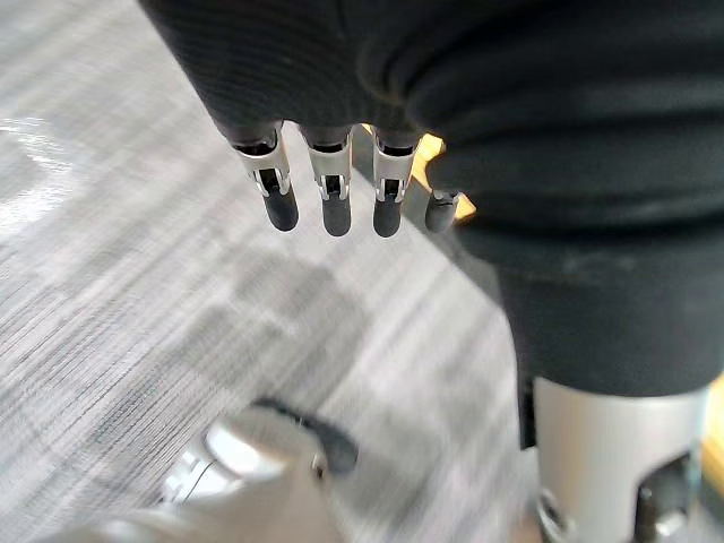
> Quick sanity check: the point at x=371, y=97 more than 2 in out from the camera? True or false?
true
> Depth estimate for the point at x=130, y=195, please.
About 20.7 in from the camera.
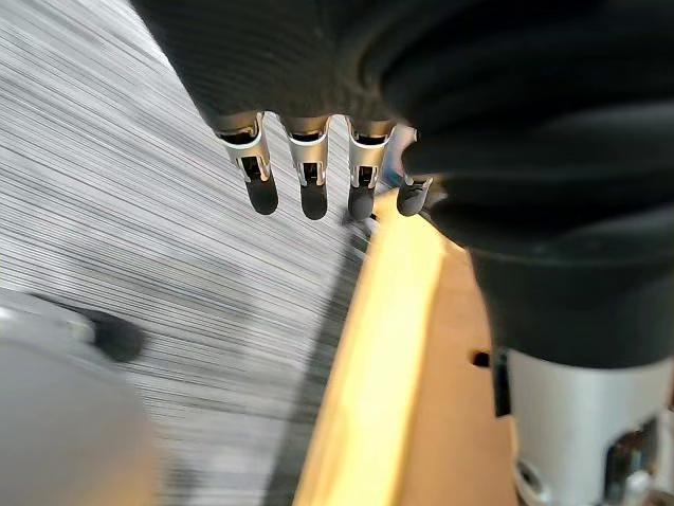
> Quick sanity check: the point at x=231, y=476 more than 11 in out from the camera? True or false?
true
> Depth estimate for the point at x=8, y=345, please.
About 6.8 in from the camera.
